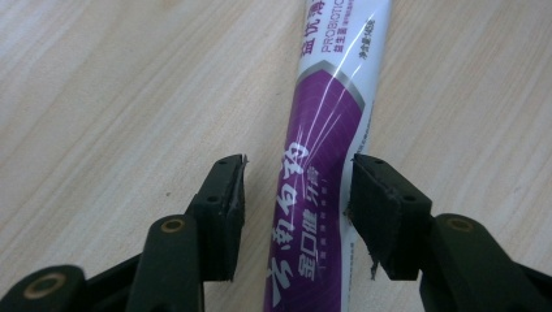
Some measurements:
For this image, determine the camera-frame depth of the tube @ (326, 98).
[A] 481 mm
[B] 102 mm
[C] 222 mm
[B] 102 mm
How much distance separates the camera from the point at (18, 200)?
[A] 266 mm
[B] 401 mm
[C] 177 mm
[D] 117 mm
[D] 117 mm
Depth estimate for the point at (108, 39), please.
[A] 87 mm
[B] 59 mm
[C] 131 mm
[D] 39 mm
[C] 131 mm
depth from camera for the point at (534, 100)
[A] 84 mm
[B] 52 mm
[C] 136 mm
[C] 136 mm
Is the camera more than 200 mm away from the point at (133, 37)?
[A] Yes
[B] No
[B] No
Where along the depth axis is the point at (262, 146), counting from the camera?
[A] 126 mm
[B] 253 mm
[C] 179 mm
[A] 126 mm
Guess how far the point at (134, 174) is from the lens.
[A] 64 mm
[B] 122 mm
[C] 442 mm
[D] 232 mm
[B] 122 mm
